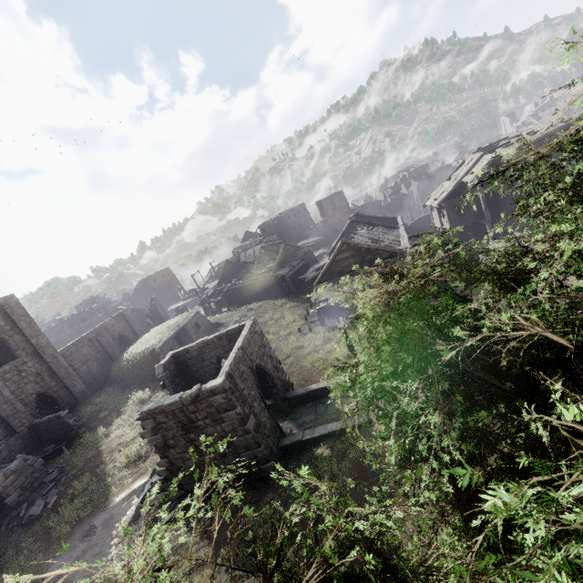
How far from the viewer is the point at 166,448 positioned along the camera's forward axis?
1230 cm

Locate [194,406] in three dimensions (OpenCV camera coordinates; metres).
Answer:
(-3.82, 4.54, 11.48)

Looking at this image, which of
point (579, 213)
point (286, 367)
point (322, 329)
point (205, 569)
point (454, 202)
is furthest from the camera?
point (454, 202)

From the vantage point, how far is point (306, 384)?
18875 mm

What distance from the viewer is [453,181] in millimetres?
31625

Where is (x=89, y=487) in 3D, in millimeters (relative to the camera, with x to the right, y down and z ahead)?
(-11399, 11091, 16469)

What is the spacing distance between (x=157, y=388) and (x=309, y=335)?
13945mm

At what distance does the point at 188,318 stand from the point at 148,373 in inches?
291

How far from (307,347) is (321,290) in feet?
67.3

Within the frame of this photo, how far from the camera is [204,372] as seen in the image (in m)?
17.7

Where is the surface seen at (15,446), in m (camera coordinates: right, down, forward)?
(-19.78, 11.15, 20.92)

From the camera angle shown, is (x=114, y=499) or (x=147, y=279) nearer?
(x=114, y=499)

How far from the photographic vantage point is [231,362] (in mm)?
12414

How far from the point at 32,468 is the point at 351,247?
26.2m

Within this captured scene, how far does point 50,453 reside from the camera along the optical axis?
19.8m

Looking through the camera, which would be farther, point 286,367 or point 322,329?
point 322,329

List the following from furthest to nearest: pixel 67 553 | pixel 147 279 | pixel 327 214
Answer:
1. pixel 147 279
2. pixel 327 214
3. pixel 67 553

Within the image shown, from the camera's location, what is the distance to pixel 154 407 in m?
11.8

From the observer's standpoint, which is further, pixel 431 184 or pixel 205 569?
pixel 431 184

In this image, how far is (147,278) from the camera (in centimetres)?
7456

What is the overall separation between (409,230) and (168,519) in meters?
43.7

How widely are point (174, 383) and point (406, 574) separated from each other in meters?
16.8

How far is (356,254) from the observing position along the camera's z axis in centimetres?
2577
